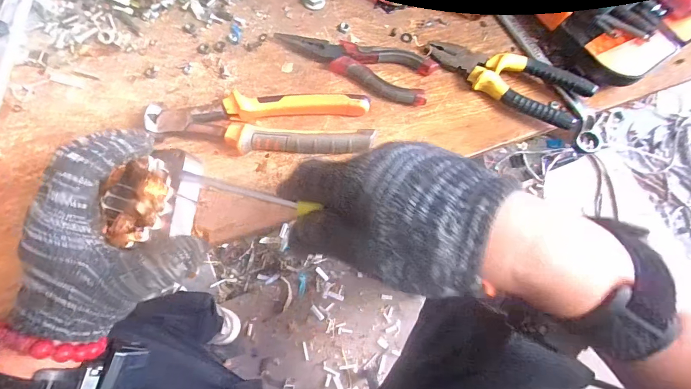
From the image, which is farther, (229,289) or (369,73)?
(229,289)

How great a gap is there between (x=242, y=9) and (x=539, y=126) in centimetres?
31.9

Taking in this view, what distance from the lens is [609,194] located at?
1.087 meters

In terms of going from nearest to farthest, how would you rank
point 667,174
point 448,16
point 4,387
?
1. point 4,387
2. point 448,16
3. point 667,174

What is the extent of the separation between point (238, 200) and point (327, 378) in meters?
0.733

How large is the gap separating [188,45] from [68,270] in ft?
0.771

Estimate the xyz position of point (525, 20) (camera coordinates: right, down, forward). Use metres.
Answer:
(0.186, -0.179, 0.374)

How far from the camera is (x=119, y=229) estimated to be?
0.249m

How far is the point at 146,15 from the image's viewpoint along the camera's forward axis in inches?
14.31

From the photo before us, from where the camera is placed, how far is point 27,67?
0.344 meters

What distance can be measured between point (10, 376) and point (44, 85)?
0.837 ft

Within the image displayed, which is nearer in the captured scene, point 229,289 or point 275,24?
point 275,24

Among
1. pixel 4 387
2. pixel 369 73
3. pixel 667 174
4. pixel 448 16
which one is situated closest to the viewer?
pixel 4 387

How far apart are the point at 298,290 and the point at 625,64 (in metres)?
0.817

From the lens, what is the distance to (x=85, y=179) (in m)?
0.236

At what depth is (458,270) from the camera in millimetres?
162

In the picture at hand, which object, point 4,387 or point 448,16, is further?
point 448,16

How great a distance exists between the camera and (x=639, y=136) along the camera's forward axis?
116.6cm

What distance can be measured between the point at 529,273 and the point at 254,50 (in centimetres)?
32.0

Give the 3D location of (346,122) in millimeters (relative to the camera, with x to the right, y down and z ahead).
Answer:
(1, -68, 345)

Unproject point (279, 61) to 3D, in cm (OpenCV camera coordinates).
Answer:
(-6.6, -13.2, 36.0)

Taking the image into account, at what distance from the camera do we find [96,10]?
0.360 meters

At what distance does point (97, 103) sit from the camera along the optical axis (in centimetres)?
33.9
